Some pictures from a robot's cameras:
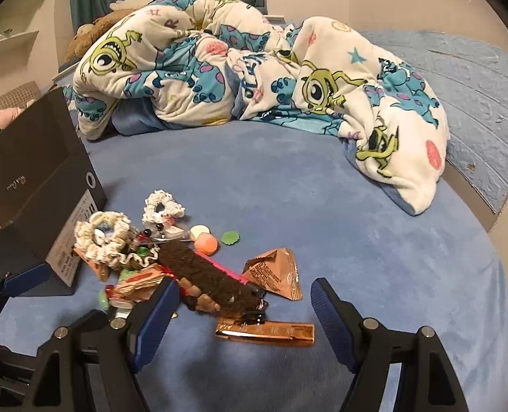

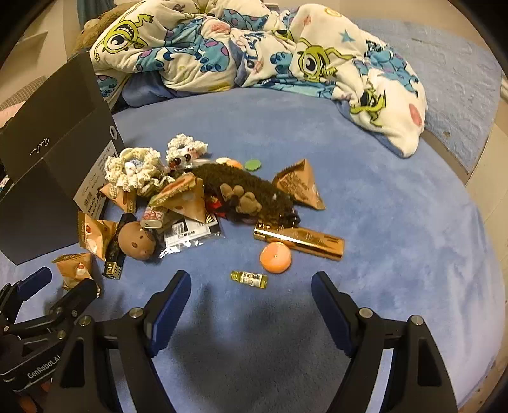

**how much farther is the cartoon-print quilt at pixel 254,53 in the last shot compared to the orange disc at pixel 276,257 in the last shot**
31cm

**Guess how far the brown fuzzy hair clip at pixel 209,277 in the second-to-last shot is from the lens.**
16cm

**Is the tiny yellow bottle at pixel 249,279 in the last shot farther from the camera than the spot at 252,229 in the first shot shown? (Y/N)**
N

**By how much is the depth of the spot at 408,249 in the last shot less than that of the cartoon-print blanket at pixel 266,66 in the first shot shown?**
40cm

